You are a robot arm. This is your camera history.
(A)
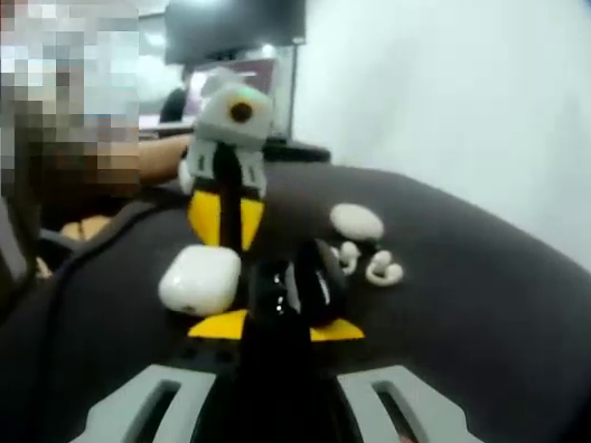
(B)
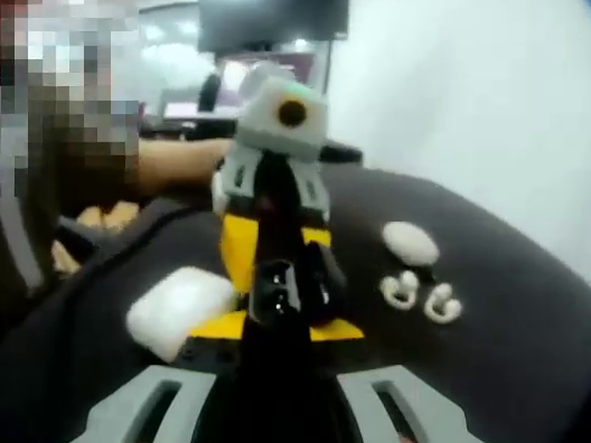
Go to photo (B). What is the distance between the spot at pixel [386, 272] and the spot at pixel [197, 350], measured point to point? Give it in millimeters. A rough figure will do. 163
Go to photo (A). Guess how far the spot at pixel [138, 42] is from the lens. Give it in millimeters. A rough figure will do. 1572
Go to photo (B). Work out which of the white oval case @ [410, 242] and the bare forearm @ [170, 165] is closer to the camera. white oval case
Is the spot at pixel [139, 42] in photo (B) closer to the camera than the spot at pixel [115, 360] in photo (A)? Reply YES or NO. NO
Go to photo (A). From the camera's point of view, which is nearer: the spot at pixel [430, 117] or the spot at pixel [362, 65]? spot at pixel [430, 117]
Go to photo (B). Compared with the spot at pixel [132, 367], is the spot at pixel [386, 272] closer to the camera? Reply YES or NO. NO
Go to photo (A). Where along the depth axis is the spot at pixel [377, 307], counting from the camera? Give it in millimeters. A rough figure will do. 144
